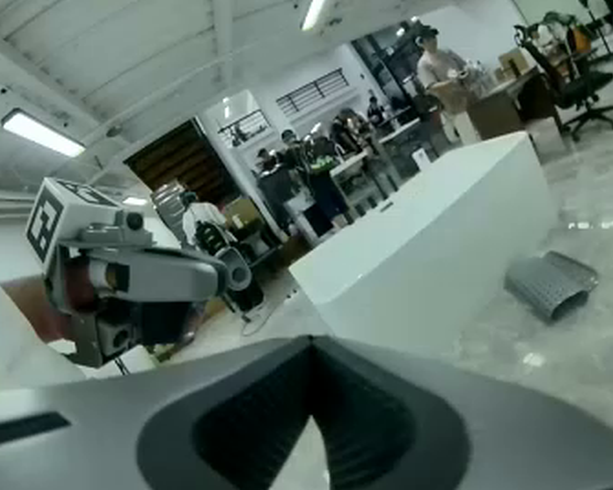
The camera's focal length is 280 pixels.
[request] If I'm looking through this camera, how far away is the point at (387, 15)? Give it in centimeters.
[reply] 379.7cm
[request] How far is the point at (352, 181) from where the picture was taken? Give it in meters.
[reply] 4.130m
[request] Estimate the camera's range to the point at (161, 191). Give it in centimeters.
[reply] 360.9cm
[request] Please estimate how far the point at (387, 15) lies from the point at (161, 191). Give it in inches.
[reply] 193.1in
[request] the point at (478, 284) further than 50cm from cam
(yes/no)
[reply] yes
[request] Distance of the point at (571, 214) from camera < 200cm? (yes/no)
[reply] yes
